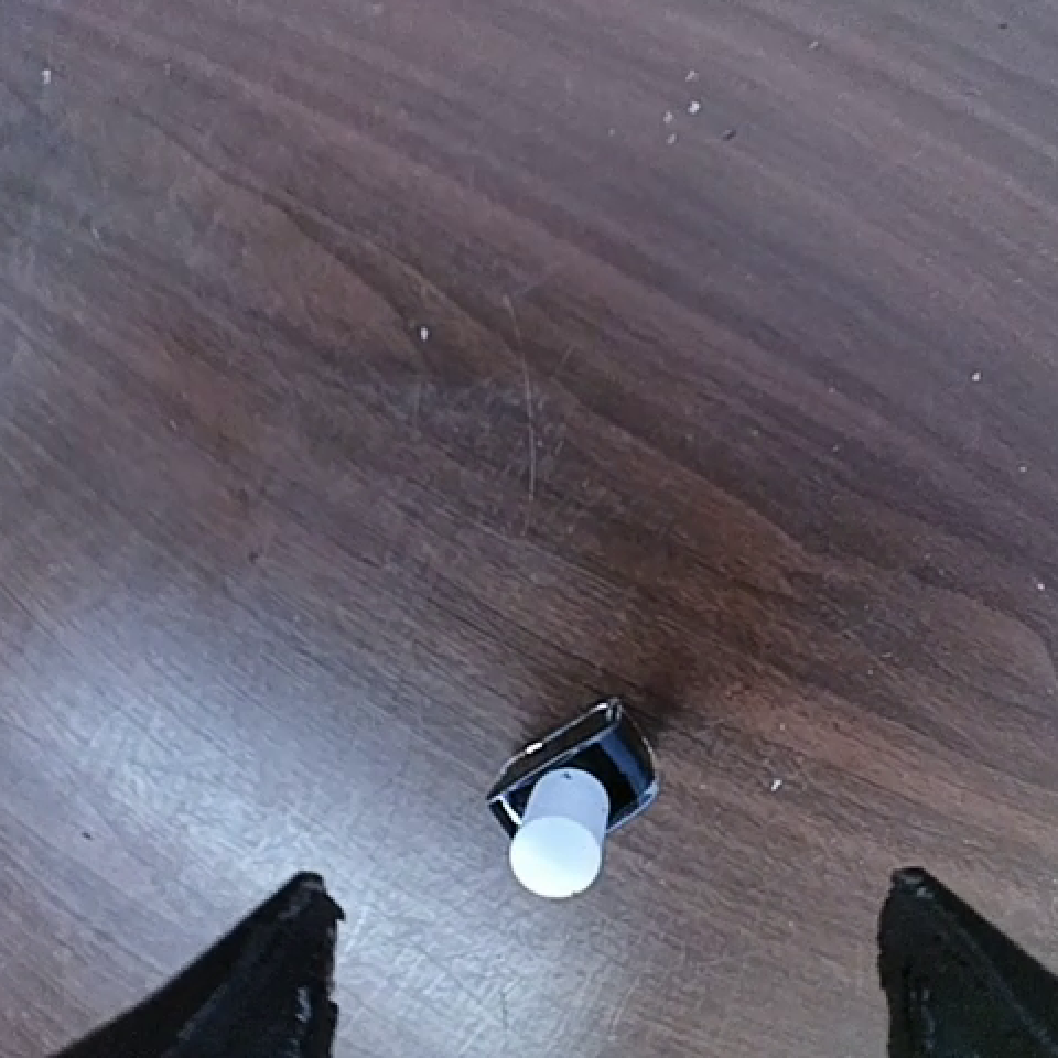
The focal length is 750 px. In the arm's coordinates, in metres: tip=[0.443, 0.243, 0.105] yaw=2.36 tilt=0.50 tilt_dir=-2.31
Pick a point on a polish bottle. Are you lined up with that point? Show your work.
Polish bottle: at (569, 790)
Where the gripper would land: (612, 859)
Offset right in the image ~ -0.008 m
Offset up in the image ~ 0.007 m
Image right, in the arm's axes = (cos(yaw), sin(yaw)) = (cos(2.36), sin(2.36)) = (-0.710, 0.704)
Image up, in the arm's axes = (-sin(yaw), cos(yaw)) = (-0.704, -0.710)
Move = offset right * image right + offset up * image up = -0.008 * (-0.710, 0.704) + 0.007 * (-0.704, -0.710) = (0.001, -0.011) m
Goal = tip + move = (0.443, 0.243) + (0.001, -0.011) = (0.444, 0.232) m
Length of the move = sqrt(0.001**2 + (-0.011)**2) = 0.011 m
Lined up (within 0.02 m)? 0.011 < 0.02, so yes
